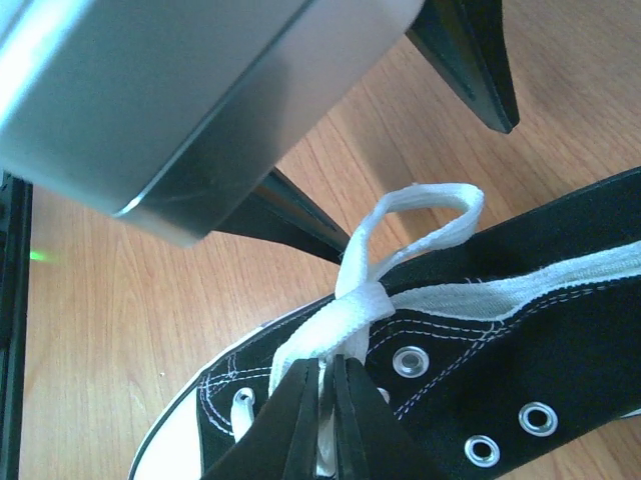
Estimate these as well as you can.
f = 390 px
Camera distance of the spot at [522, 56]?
17.0 centimeters
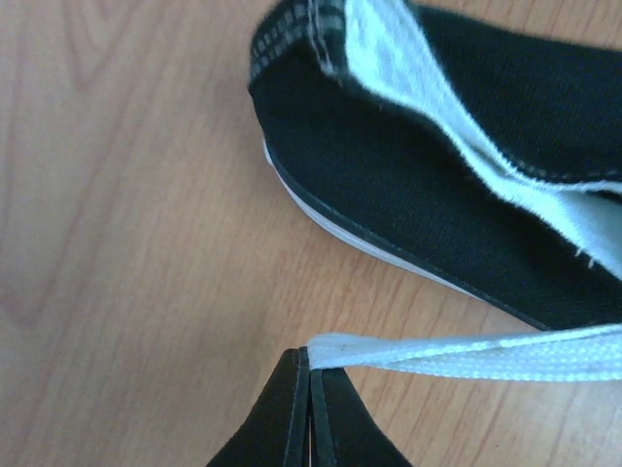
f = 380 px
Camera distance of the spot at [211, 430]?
13.2 centimeters
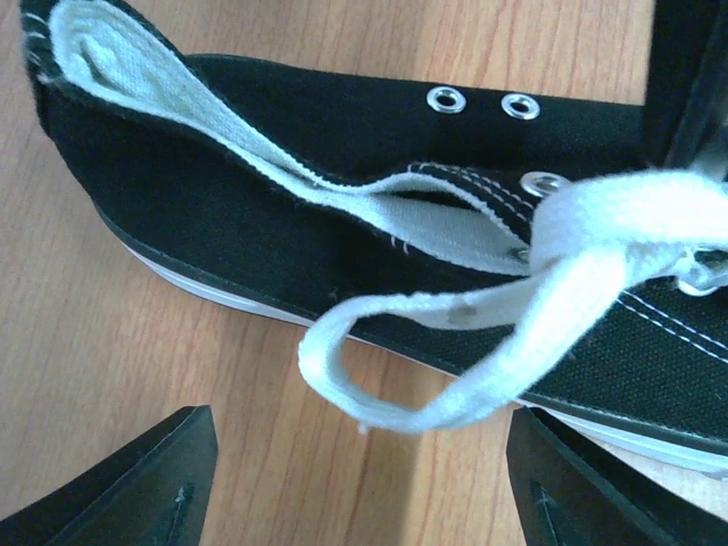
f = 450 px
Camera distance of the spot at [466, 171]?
8.3 centimeters
